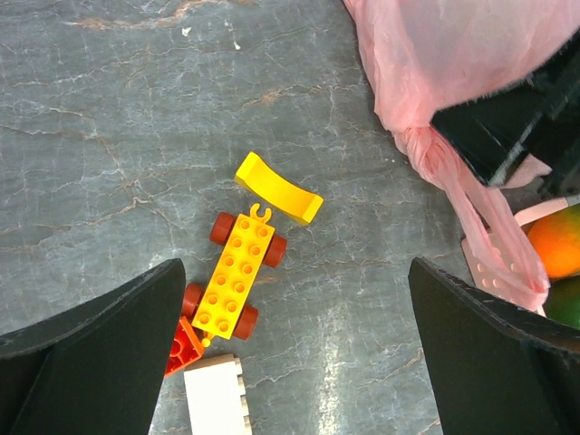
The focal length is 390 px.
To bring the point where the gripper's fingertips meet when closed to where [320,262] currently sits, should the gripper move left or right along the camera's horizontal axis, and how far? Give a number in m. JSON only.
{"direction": "right", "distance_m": 0.025}

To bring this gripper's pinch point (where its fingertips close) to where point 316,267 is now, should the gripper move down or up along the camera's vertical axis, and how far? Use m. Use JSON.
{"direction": "down", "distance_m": 0.026}

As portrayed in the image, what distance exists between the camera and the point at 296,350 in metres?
0.342

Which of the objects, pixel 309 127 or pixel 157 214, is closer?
pixel 157 214

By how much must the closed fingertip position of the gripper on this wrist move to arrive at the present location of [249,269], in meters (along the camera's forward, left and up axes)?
(0.165, 0.034, -0.023)

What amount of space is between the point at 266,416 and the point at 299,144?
0.241m

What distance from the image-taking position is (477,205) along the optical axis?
30.0cm

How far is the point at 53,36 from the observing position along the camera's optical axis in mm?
339

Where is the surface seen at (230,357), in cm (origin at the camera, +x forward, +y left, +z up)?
(31.5, 4.7, -11.2)

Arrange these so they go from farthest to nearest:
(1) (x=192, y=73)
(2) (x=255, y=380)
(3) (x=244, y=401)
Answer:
(1) (x=192, y=73) > (2) (x=255, y=380) > (3) (x=244, y=401)

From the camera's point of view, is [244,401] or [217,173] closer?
[244,401]

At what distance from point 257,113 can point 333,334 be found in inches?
8.38

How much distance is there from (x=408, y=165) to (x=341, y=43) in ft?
0.458

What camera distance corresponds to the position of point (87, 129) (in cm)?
33.4

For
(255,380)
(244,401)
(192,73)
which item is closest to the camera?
(244,401)

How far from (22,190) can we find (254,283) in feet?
0.659

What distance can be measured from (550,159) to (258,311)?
24.4cm

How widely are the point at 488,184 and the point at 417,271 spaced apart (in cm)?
13.0

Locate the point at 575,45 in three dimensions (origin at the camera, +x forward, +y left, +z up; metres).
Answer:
(0.189, -0.142, 0.085)

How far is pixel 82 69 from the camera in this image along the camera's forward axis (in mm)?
340

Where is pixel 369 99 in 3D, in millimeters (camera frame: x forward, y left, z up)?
(388, -79, 118)

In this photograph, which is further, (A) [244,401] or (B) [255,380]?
(B) [255,380]

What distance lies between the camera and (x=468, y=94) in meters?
0.303

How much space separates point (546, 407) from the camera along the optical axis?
65 mm

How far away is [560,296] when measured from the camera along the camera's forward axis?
352mm

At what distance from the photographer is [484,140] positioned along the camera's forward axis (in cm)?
24.7

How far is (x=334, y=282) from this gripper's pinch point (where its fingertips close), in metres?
0.214
